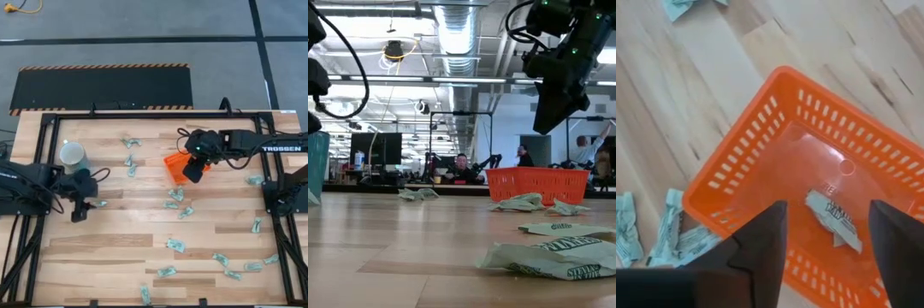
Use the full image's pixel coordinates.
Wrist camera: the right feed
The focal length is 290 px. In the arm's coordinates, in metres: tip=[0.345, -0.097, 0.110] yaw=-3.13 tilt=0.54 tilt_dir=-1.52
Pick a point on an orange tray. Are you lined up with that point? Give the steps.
Orange tray: at (738, 160)
Spot straight below the gripper: (819, 212)
Offset right in the picture ~ -0.058 m
Offset up in the picture ~ 0.036 m
Picture right, in the arm's axes = (cos(yaw), sin(yaw)) = (cos(-3.13), sin(-3.13)) = (-1.000, -0.012)
Picture up, in the arm's axes = (-sin(yaw), cos(yaw)) = (0.012, -1.000)
Move = offset right * picture right + offset up * picture up = -0.058 * (-1.000, -0.012) + 0.036 * (0.012, -1.000) = (0.058, -0.035) m
Goal = tip + move = (0.345, -0.097) + (0.058, -0.035) = (0.403, -0.132) m
Distance to move = sqrt(0.058**2 + (-0.035)**2) = 0.068 m
Lined up (within 0.02 m)? 0.068 >= 0.02, so no
